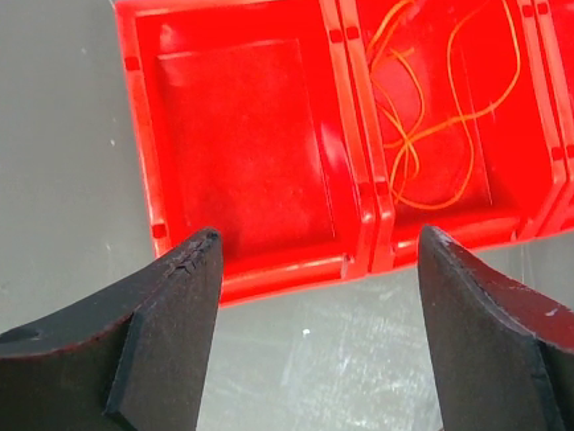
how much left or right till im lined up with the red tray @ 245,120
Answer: Something like 0.051 metres left.
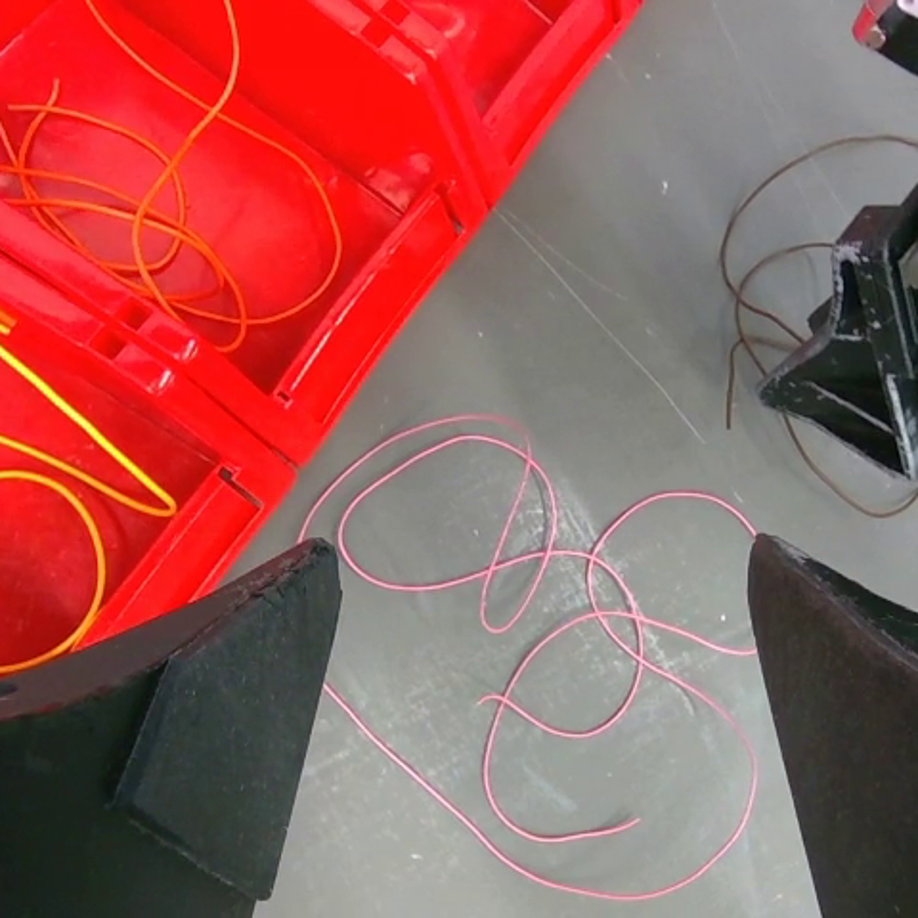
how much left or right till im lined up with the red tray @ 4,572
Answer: Something like 0.177 metres left.
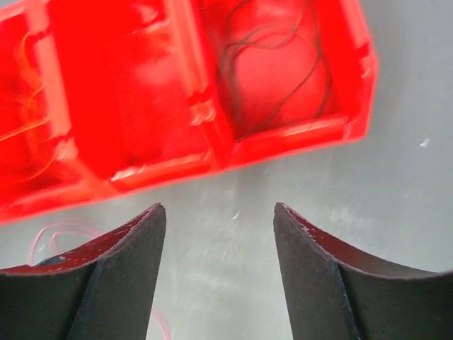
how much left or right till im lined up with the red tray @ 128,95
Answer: Something like 0.101 metres left.
